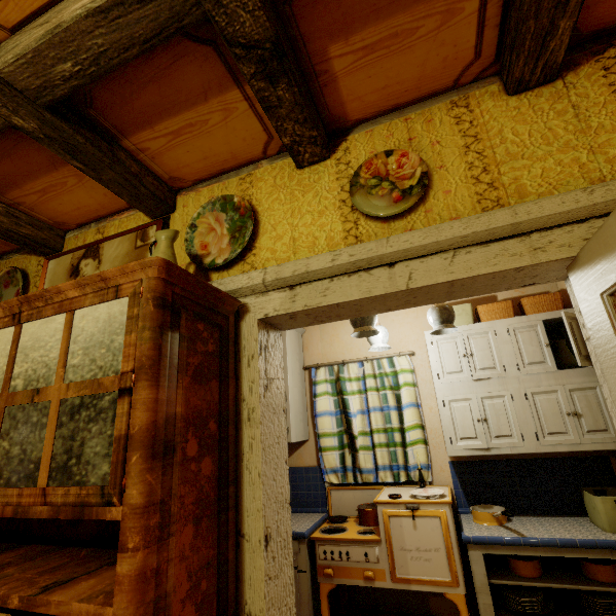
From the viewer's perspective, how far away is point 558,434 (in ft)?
8.44

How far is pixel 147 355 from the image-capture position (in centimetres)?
91

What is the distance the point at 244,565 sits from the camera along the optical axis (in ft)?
3.47

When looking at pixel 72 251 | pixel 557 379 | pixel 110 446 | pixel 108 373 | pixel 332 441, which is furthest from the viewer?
pixel 332 441

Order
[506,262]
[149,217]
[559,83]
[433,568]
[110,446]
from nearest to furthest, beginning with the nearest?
[110,446] < [506,262] < [559,83] < [149,217] < [433,568]

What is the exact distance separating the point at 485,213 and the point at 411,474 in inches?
114

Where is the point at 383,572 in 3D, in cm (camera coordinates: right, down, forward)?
(60, 212, 259)

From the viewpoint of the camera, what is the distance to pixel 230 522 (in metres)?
1.07

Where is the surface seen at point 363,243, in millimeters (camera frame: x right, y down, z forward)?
(200, -233, 1191)

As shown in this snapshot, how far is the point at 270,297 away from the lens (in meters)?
1.32

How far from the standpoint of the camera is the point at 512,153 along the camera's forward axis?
1.17 m

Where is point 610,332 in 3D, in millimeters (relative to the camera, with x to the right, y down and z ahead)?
(805, 66, 869)

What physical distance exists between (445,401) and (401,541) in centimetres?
119

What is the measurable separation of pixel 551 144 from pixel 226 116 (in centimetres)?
121

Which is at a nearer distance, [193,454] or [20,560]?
[193,454]

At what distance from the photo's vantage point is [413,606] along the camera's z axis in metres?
2.96

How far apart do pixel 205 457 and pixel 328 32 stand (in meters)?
1.43

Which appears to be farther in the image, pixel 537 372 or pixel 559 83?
pixel 537 372

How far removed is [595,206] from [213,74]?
1.32 m

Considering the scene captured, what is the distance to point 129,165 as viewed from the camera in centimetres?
148

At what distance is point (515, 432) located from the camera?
267 cm

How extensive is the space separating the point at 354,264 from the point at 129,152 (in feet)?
3.78

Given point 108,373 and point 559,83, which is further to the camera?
point 559,83
